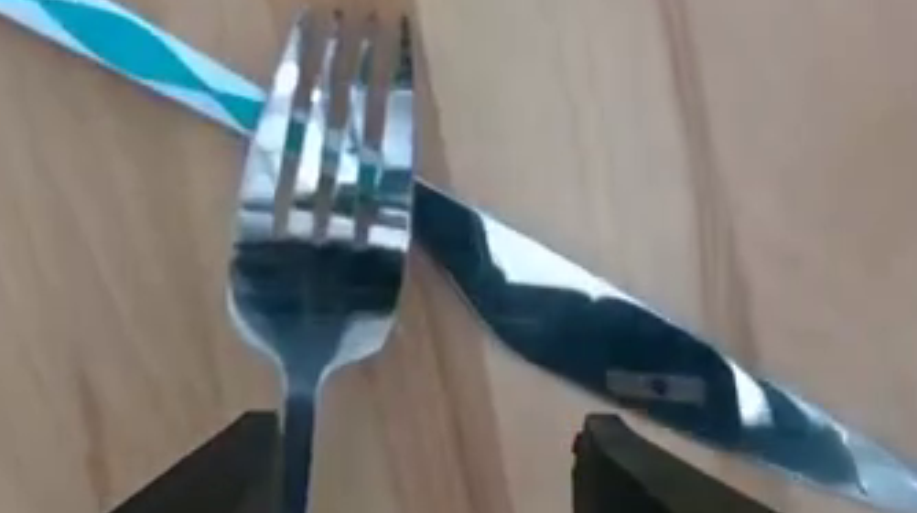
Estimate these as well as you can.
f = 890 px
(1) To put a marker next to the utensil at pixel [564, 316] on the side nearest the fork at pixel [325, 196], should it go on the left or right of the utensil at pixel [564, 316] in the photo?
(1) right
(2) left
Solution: (2) left
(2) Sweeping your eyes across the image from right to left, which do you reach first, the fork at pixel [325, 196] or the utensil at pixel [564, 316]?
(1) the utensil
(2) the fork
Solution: (1) the utensil
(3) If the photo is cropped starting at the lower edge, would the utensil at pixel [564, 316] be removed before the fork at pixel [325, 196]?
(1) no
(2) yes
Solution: (2) yes
